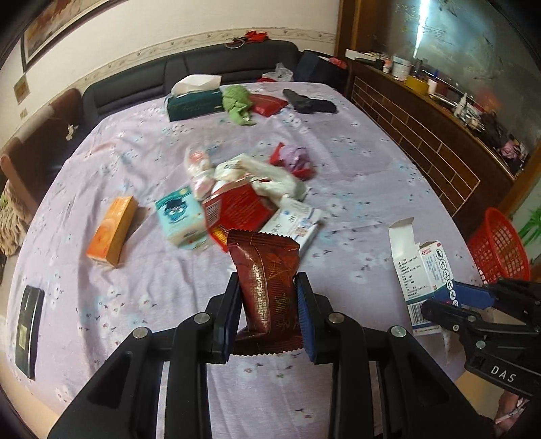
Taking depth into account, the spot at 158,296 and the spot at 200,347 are 17.1 centimetres apart.
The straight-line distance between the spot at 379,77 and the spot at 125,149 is 110.5 centimetres.
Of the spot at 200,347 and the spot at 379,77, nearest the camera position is the spot at 200,347.
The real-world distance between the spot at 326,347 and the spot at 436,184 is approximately 86.0 centimetres.
